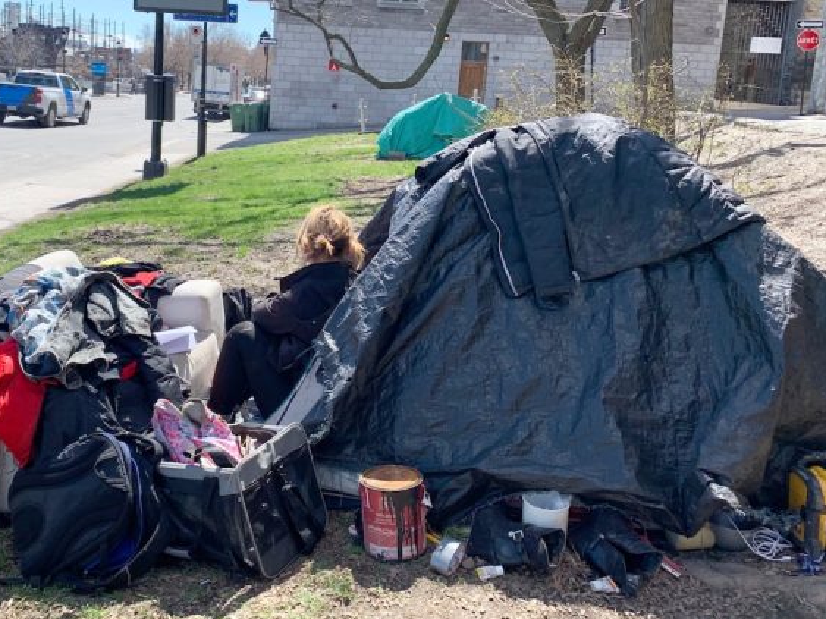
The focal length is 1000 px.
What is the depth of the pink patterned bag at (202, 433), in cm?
395.3
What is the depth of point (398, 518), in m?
3.771
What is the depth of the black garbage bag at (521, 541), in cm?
368.8
